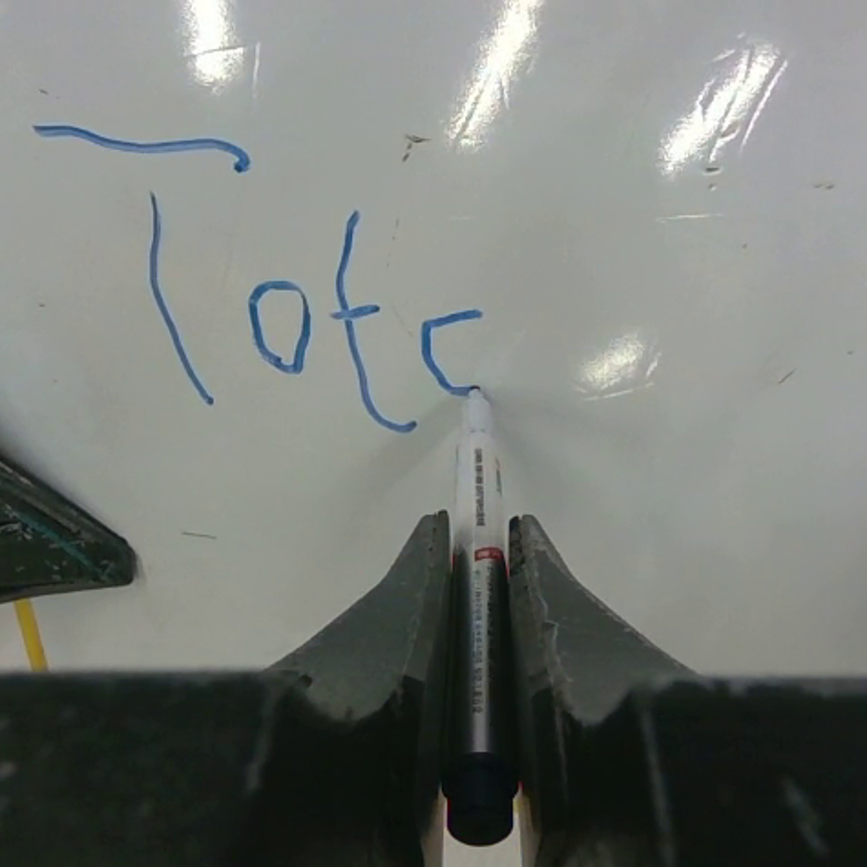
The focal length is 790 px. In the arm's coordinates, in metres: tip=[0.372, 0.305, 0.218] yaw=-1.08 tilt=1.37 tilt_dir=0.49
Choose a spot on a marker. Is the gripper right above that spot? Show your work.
Marker: pixel (479, 530)
Where the gripper would land: (482, 529)
Offset right in the picture ≈ 0.000 m
Offset up in the picture ≈ -0.004 m
Picture right, in the arm's axes = (cos(yaw), sin(yaw)) = (cos(-1.08), sin(-1.08)) = (0.471, -0.882)
Picture up, in the arm's axes = (-sin(yaw), cos(yaw)) = (0.882, 0.471)
Move = offset right * picture right + offset up * picture up = 0.000 * (0.471, -0.882) + (-0.004) * (0.882, 0.471) = (-0.004, -0.002) m
Goal = tip + move = (0.372, 0.305) + (-0.004, -0.002) = (0.368, 0.303) m
Distance to move = sqrt((-0.004)^2 + (-0.002)^2) = 0.004 m
Lined up (within 0.02 m)? 0.004 < 0.02, so yes
